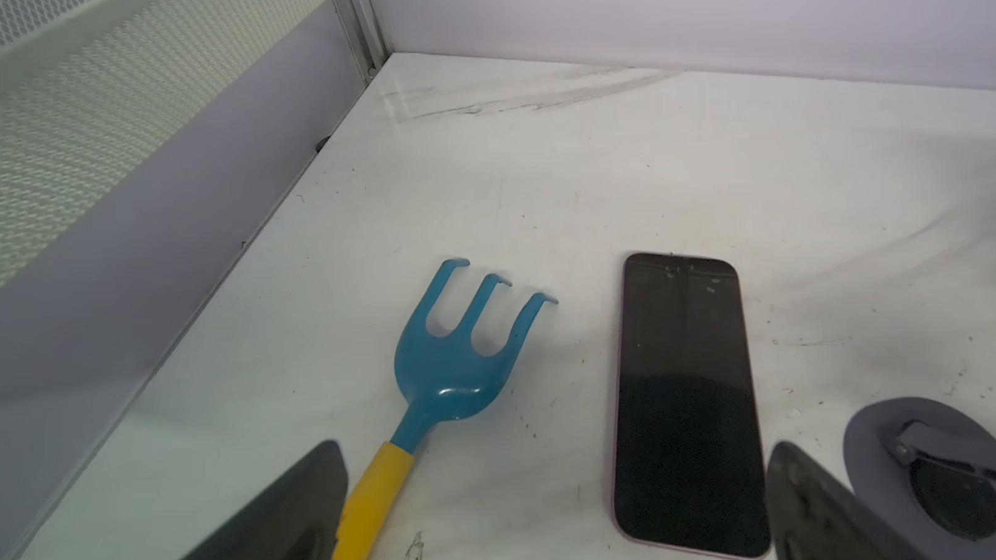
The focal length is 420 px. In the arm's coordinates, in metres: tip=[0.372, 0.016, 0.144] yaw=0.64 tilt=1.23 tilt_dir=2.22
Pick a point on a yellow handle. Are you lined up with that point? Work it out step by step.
Yellow handle: pixel (372, 504)
Spot straight below the gripper: (572, 557)
Gap right in the image: about -0.087 m
Gap up in the image: about 0.016 m
Image right, in the arm's axes = (cos(yaw), sin(yaw)) = (cos(0.64), sin(0.64)) = (0.802, 0.597)
Image up, in the arm's axes = (-sin(yaw), cos(yaw)) = (-0.597, 0.802)
Move = gap right * image right + gap up * image up = -0.087 * (0.802, 0.597) + 0.016 * (-0.597, 0.802) = (-0.079, -0.039) m
Goal = tip + move = (0.372, 0.016) + (-0.079, -0.039) = (0.293, -0.023) m
Distance to move = sqrt((-0.079)^2 + (-0.039)^2) = 0.088 m
Lined up (within 0.02 m)? 0.088 >= 0.02, so no
